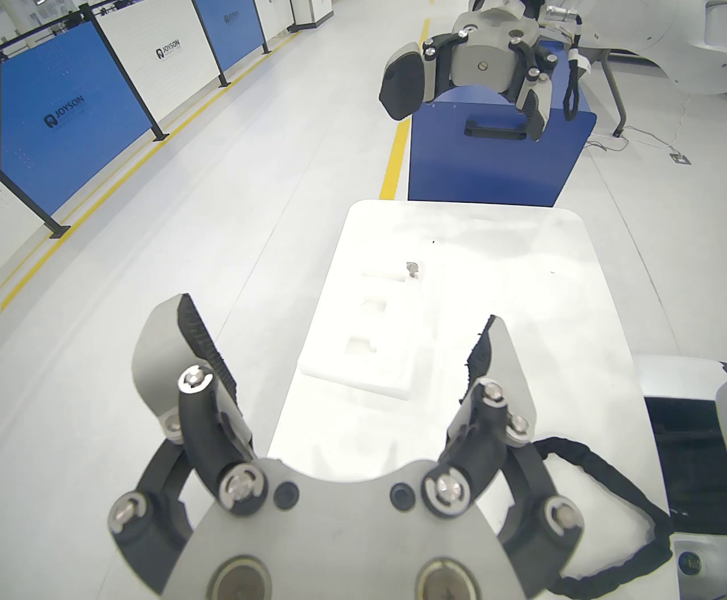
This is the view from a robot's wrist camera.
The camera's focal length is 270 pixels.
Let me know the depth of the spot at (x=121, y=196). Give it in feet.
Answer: 7.3 feet
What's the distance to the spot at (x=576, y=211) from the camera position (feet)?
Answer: 4.9 feet
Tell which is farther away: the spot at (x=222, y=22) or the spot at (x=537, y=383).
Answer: The spot at (x=222, y=22)
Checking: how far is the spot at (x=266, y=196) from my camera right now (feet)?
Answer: 6.3 feet
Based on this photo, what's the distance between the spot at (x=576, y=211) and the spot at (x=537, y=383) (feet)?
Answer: 5.3 feet
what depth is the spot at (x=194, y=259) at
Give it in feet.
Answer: 5.4 feet
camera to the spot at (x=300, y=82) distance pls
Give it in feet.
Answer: 10.3 feet
